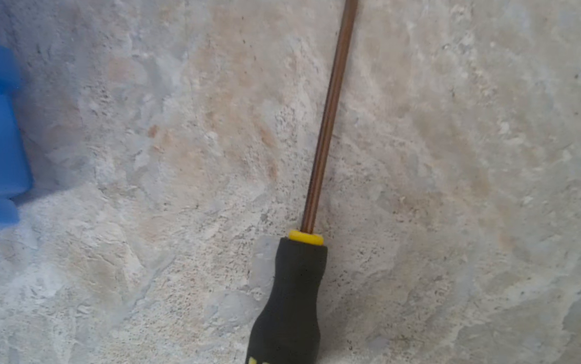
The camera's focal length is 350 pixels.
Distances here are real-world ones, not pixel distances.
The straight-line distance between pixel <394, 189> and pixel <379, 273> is 30 mm.
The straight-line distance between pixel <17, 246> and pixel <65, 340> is 46 mm.
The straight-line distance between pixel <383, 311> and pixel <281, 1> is 120 mm.
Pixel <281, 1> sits 147 mm from the camera.
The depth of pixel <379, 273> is 130 mm.
